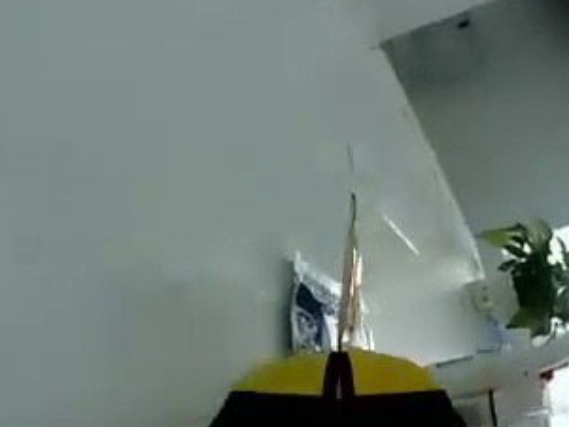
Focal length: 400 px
(1) Figure out whether the spot at pixel column 206, row 331 or the spot at pixel column 399, row 33 is nearer the camera. Tell me briefly.
Solution: That's the spot at pixel column 206, row 331.
(2) Measure how much further back the spot at pixel column 501, row 16 is relative to the spot at pixel column 397, row 225. Tell me briefly.
Solution: 2.29 meters.
(3) What's the z-distance of the spot at pixel column 51, row 359 from the camera? Tell me briefly.
Solution: 0.09 meters from the camera.
(4) Quick one: the spot at pixel column 479, row 74 or the spot at pixel column 418, row 8, which is farther out from the camera? Tell me briefly.
Solution: It's the spot at pixel column 479, row 74.
(5) Could you tell me how far apart the spot at pixel column 418, row 8 and the spot at pixel column 501, row 16 really are? Tell me briefly.
Solution: Just about 1.10 meters.
